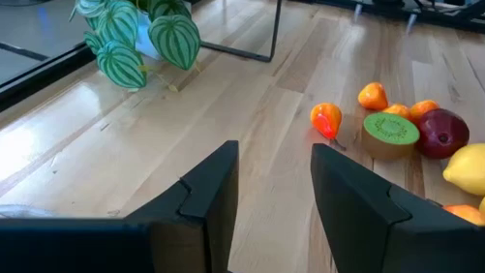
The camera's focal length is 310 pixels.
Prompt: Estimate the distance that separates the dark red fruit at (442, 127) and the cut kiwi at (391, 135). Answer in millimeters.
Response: Roughly 50 mm

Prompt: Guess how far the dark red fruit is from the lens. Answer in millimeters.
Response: Roughly 287 mm

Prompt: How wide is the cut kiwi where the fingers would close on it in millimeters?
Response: Roughly 49 mm

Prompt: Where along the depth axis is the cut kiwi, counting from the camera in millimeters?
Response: Roughly 283 mm

